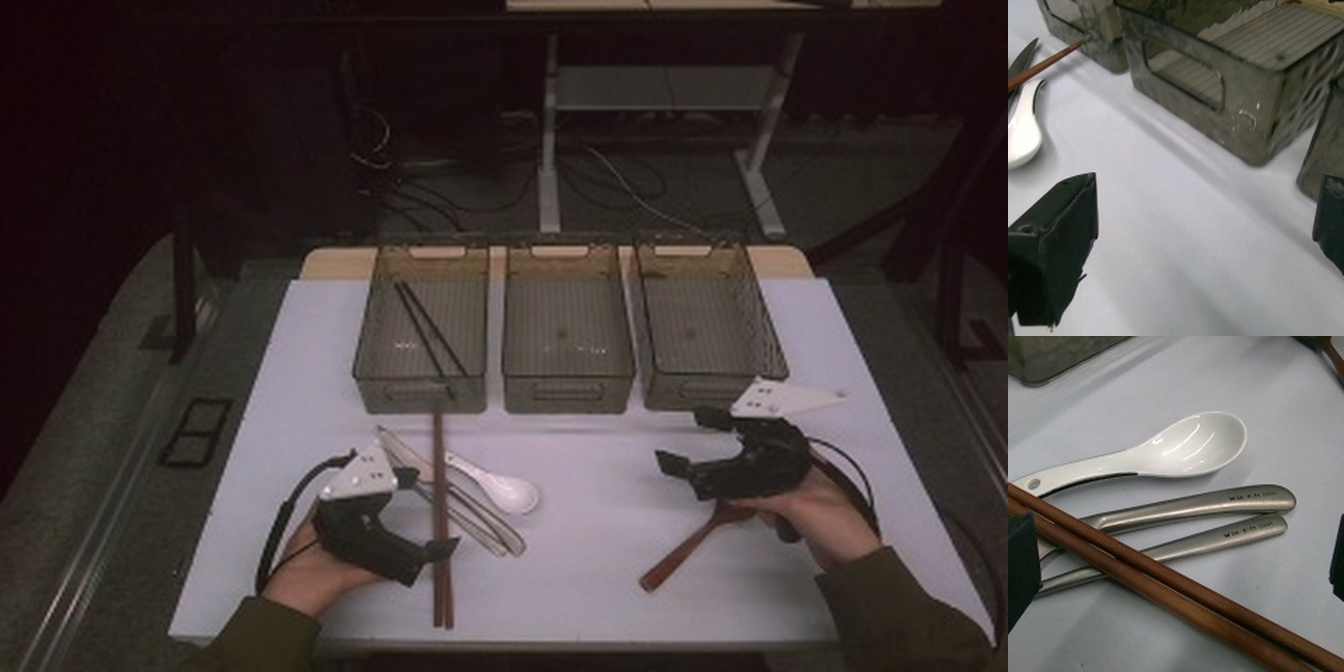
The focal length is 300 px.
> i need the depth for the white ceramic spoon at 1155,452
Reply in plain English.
From where the picture was taken, the white ceramic spoon at 1155,452 is about 6.5 inches away.
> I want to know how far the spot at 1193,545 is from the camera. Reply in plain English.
The image puts the spot at 1193,545 at a depth of 5.6 inches.
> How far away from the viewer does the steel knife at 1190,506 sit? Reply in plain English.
In this image, the depth of the steel knife at 1190,506 is roughly 6.0 inches.
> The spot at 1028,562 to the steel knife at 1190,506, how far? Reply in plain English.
The segment joining the spot at 1028,562 and the steel knife at 1190,506 has a length of 3.6 inches.
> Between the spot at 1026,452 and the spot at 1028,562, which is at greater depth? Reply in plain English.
Given the spot at 1026,452 and the spot at 1028,562, the farther one from the lens is the spot at 1026,452.
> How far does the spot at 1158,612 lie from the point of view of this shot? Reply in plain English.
The spot at 1158,612 sits 4.9 inches from the camera.
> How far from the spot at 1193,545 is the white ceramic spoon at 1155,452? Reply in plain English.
The vector from the white ceramic spoon at 1155,452 to the spot at 1193,545 has a length of 2.2 inches.
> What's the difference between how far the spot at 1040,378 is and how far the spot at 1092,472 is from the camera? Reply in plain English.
Along the optical axis, the spot at 1040,378 is offset behind the spot at 1092,472 by 2.1 inches.
